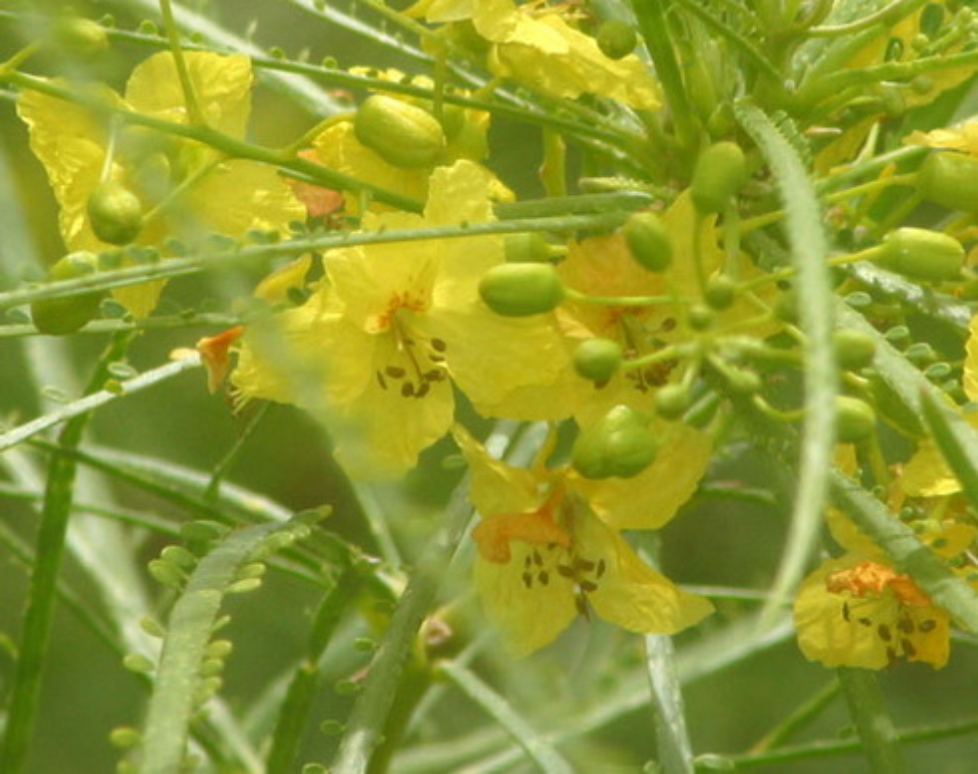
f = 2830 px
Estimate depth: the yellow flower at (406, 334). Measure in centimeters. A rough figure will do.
Roughly 23 cm.
